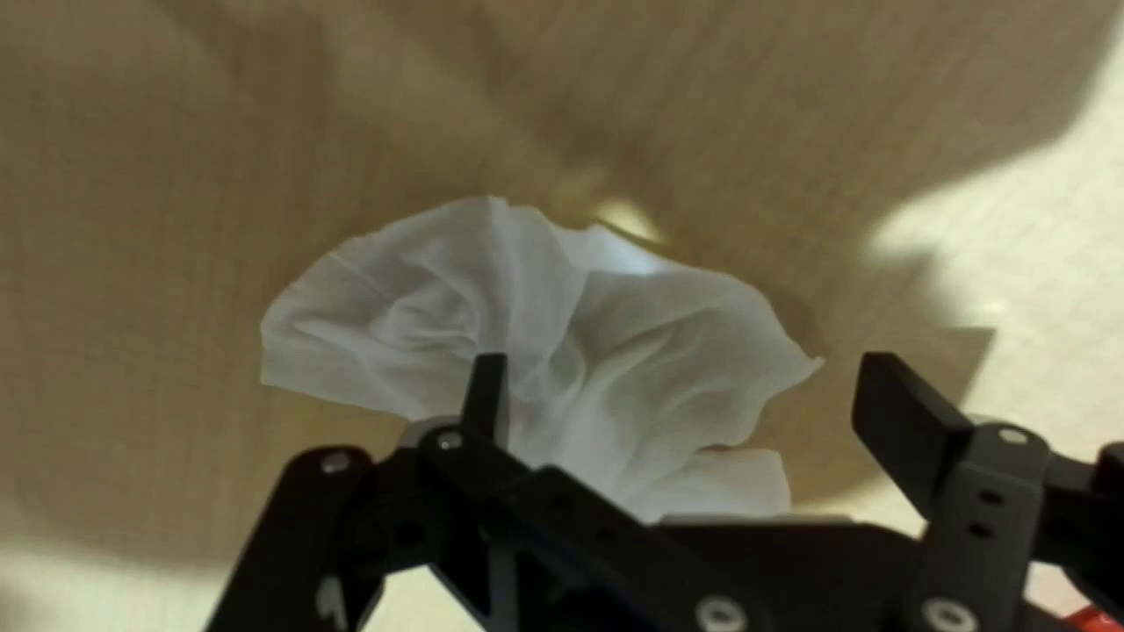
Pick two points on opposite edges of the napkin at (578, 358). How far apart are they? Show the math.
Real size ~ 12.9 cm
Edge pixels: (314, 263), (756, 423)
Apparent size = sqrt((756 - 314)**2 + (423 - 263)**2) = 470 px
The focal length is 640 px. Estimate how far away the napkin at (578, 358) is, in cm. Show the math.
Distance from the camera = focal length * real size / apparent size = 640 * 12.9 / 470 = 17.6 cm
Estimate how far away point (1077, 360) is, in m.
0.177
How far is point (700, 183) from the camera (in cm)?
14.6
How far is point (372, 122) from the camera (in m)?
0.140
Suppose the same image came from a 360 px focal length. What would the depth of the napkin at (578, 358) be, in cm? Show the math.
Distance from the camera = focal length * real size / apparent size = 360 * 12.9 / 470 = 9.9 cm
